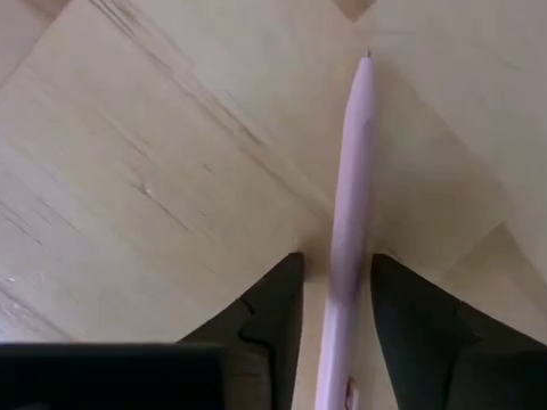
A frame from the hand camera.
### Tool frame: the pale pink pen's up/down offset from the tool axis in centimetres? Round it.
Up by 4 cm.

